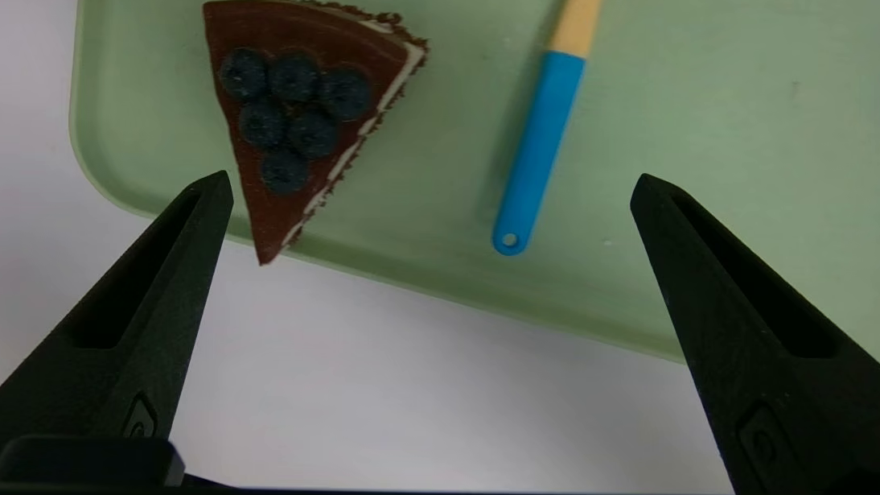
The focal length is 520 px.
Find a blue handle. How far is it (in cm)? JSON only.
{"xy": [564, 67], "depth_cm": 18.7}
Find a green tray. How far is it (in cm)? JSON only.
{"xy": [736, 103], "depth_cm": 19.7}
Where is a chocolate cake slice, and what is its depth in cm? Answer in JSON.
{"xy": [318, 60], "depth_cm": 16.5}
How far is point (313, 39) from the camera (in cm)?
16.5
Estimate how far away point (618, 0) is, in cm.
19.2
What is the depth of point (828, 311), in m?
0.214
